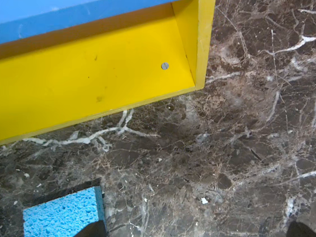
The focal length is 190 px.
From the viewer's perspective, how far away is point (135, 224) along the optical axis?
214 millimetres

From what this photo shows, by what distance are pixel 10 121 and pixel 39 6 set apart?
7.59 inches

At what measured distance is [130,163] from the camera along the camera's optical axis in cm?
23.4

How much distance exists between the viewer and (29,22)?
12.0 cm

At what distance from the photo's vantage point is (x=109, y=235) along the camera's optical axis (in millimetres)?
216

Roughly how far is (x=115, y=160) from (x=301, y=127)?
23.1 centimetres

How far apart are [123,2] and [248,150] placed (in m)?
0.186

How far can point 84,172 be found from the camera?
0.791 ft

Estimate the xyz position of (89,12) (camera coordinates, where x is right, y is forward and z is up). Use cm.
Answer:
(-3.7, 11.8, 5.6)

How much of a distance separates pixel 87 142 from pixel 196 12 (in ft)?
0.622

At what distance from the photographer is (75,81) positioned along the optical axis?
262mm

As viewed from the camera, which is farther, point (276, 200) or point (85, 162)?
point (85, 162)

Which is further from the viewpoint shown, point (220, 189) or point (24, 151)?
point (24, 151)

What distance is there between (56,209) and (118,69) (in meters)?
0.163

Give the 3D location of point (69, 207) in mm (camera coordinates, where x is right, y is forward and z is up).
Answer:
(-92, 220, -89)

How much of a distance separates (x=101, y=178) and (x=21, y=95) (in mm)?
139

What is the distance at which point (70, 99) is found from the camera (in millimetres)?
257

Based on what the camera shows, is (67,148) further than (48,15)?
Yes

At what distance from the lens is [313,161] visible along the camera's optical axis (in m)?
0.191

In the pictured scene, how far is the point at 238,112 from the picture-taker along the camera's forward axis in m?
0.223

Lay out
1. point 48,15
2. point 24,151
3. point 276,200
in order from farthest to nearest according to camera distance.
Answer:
point 24,151 > point 276,200 > point 48,15

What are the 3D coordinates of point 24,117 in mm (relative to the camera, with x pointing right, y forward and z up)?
(-155, 262, 0)

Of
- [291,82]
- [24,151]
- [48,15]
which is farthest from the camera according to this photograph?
[24,151]
